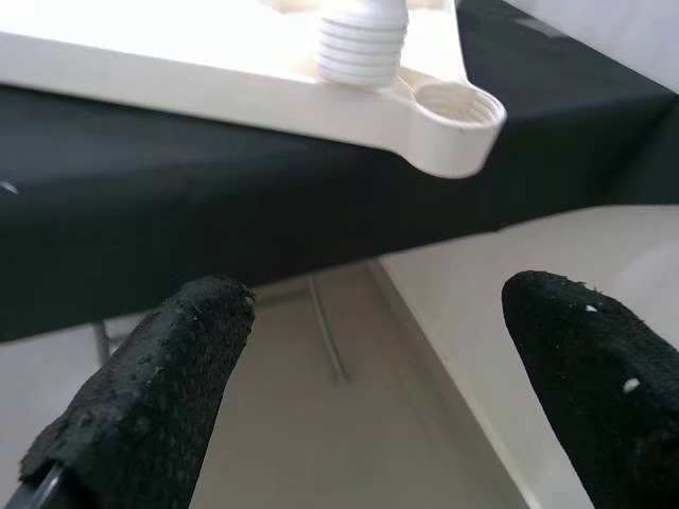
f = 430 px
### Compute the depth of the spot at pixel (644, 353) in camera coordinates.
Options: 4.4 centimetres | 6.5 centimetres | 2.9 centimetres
6.5 centimetres

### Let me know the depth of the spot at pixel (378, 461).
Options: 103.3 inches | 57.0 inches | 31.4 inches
31.4 inches

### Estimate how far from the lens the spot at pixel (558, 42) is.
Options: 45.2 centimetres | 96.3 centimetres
45.2 centimetres

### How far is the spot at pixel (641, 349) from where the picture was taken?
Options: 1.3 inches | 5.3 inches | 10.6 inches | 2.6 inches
2.6 inches

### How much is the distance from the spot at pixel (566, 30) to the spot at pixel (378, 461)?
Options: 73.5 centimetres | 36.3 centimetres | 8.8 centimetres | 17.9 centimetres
73.5 centimetres

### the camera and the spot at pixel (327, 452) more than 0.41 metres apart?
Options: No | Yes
Yes

